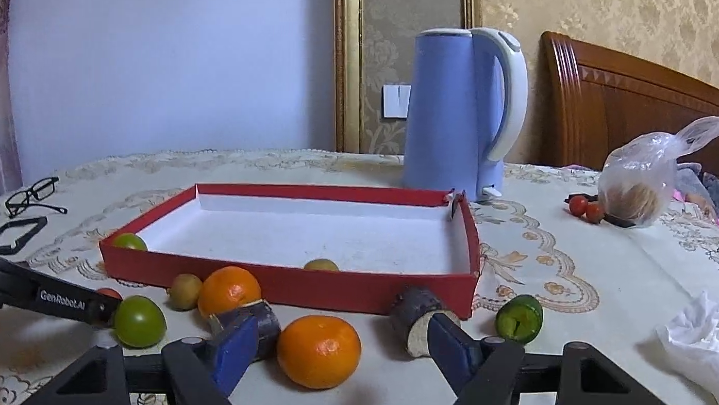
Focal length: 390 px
[request] If the box drawn around the blue kettle is expanded until it covers the green tomato @ (140,325) too, which vertical edge of the box stays where it was, the right or left one?
[reply] right
[request] With one ping from a sonar on the camera, would it pick up the echo off the blue kettle after the one off the green tomato @ (140,325)?
[reply] yes
[request] If a depth image from this camera shows near things brighter, would the orange @ (317,349) appear brighter than the blue kettle?
[reply] yes
[request] Sweeping the green tomato @ (140,325) closer to the blue kettle: fingers go on which side of the green tomato @ (140,325), right or left, in the camera view?
[reply] left
